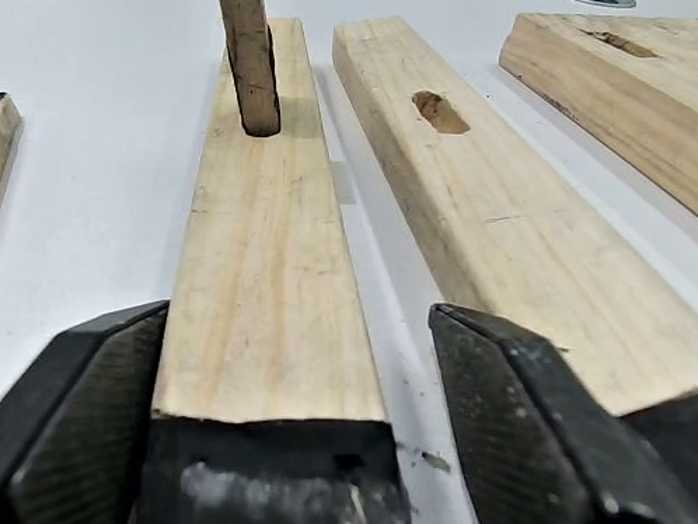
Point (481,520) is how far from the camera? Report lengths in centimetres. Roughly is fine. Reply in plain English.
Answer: The depth of point (481,520) is 8 cm.
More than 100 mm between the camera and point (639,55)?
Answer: Yes.
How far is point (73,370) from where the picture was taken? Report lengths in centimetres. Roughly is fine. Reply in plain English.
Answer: The distance from the camera to point (73,370) is 6 cm.
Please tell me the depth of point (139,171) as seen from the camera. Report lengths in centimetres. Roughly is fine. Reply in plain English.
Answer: In this image, the depth of point (139,171) is roughly 15 cm.
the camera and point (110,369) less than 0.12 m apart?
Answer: Yes.
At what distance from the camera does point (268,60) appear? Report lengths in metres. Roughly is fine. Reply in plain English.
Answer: The distance from the camera to point (268,60) is 0.13 m.
